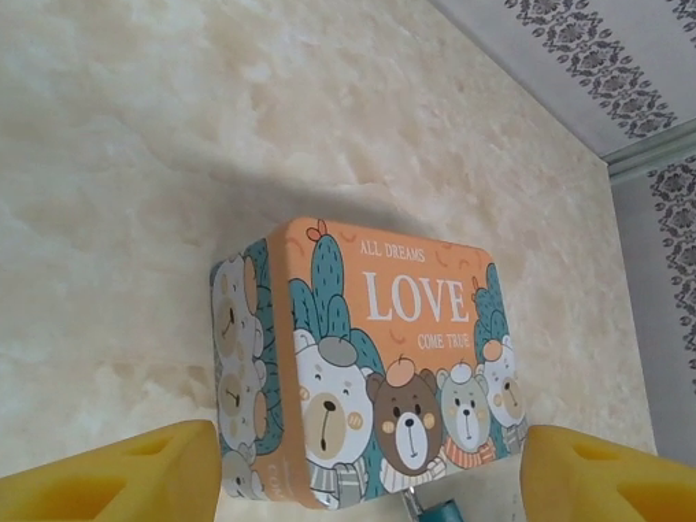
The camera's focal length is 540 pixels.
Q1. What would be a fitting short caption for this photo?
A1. Bear-themed LOVE box between yellow gripper fingers

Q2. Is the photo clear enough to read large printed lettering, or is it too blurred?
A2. It is a little soft, but large lettering is still readable.

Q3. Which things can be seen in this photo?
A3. A box decorated with cartoon bears, a teal object with a metal part, two yellow gripper fingers, a marbled surface and patterned grey edging.

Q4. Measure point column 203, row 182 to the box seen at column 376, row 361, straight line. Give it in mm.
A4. 142 mm

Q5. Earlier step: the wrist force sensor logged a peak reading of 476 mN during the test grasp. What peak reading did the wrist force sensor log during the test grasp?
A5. 476 mN

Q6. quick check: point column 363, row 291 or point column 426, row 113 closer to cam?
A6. point column 363, row 291

